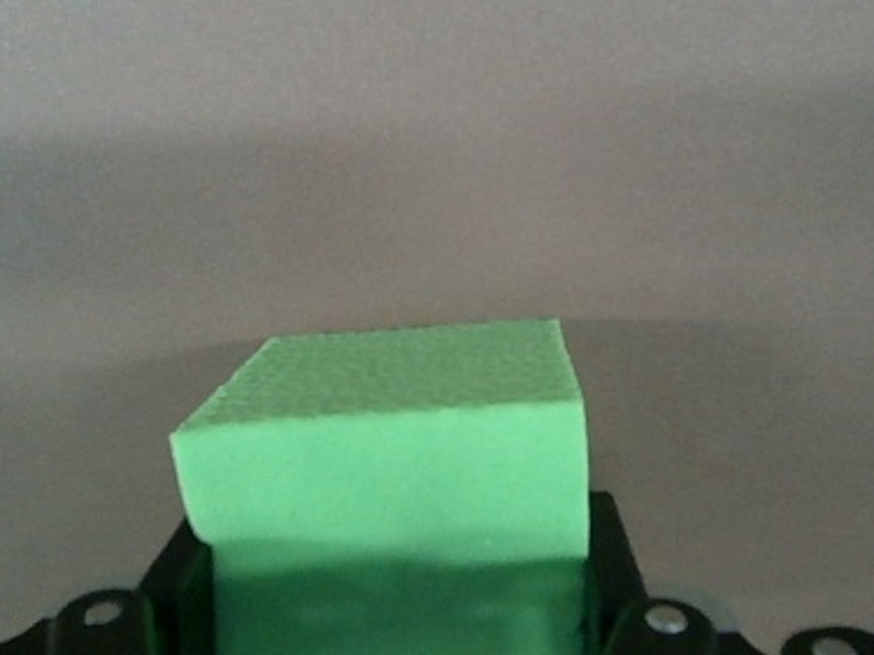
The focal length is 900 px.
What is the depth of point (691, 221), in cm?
17.5
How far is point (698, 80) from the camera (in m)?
0.168
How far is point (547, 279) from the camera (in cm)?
17.8
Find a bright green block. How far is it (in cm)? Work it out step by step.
Pixel: (382, 486)
Edge pixels: (216, 561), (585, 540)
Span in pixels = √((585 − 216)² + (561 − 540)²) = 370 px
Real span ≈ 5.3 cm
Distance from the camera = focal length × real span ÷ span in pixels = 900 × 5.3 ÷ 370 = 12.9 cm
